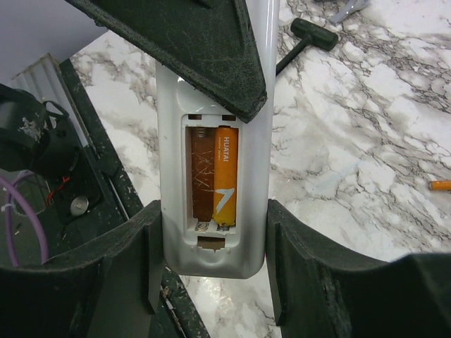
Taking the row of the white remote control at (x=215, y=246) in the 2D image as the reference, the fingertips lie above it.
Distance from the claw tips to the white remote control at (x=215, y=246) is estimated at 3.0 centimeters.
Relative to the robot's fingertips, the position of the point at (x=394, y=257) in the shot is lower.
